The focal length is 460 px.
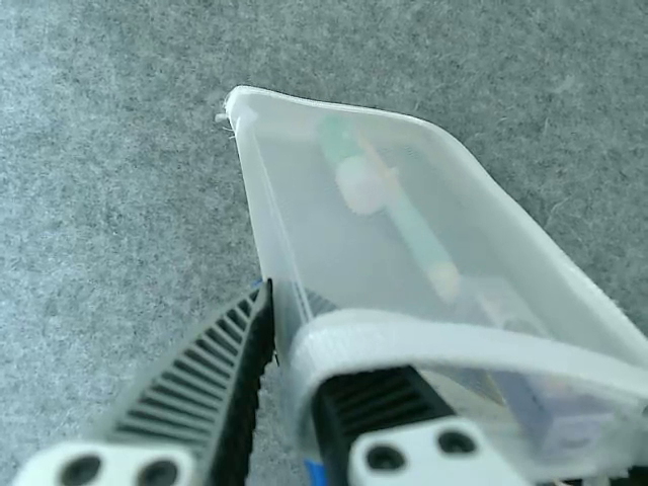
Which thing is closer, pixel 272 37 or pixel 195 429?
pixel 195 429

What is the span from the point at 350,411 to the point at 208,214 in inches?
7.34

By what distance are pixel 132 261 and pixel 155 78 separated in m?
0.104

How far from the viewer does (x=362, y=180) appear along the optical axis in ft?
0.796

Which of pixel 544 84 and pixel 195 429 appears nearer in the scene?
pixel 195 429

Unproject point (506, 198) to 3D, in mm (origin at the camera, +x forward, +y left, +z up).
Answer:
(262, -105, 27)

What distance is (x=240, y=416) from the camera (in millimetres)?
94

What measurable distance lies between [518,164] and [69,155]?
0.842 feet

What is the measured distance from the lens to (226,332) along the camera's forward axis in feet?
0.366

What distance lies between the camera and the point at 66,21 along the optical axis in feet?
0.839

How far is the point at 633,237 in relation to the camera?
0.279m

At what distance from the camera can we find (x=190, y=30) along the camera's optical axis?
26.2 centimetres

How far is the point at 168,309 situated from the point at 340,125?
0.139 m

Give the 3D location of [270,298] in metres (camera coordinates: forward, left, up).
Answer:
(0.136, 0.016, -0.016)

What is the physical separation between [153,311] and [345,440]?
19.2 cm

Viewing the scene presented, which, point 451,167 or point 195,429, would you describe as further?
point 451,167

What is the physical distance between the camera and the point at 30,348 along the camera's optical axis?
241 millimetres

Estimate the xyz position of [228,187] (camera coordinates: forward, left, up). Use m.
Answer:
(0.257, 0.054, 0.033)

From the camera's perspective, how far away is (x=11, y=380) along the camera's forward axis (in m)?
0.240

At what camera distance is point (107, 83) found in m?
0.255

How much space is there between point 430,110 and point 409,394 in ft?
0.710
